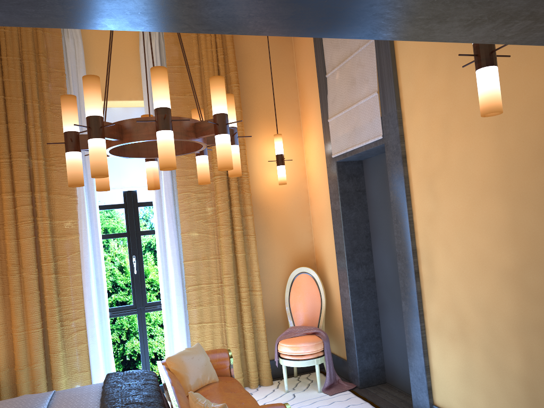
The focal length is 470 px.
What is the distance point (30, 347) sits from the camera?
412 cm

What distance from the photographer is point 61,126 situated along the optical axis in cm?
435

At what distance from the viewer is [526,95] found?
8.06ft

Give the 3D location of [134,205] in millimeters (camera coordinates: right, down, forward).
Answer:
(-1431, -84, 4908)

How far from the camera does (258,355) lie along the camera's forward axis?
4810 mm

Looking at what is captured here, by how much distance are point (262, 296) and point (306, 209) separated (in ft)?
3.53

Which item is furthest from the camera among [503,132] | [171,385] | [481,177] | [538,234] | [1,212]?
[1,212]

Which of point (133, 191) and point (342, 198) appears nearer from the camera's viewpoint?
point (342, 198)

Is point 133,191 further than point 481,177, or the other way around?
point 133,191

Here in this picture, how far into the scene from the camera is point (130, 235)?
486cm

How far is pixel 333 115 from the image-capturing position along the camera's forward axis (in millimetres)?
4434

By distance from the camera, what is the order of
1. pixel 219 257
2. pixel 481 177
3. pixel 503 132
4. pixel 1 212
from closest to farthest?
pixel 503 132 → pixel 481 177 → pixel 1 212 → pixel 219 257

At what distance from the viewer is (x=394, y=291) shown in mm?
4247

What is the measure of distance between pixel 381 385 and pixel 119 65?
4037 millimetres

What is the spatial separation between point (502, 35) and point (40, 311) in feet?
13.6

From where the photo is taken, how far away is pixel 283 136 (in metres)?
5.21

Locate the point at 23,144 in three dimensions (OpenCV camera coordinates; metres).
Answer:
(-2.21, -0.62, 4.19)

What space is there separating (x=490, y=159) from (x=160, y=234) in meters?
3.08

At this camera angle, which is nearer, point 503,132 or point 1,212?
point 503,132

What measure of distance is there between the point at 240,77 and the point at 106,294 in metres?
2.63

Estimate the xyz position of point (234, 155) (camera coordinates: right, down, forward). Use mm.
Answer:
(-240, -375, 3016)

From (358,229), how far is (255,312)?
1.35 m

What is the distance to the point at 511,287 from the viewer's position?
2.66m
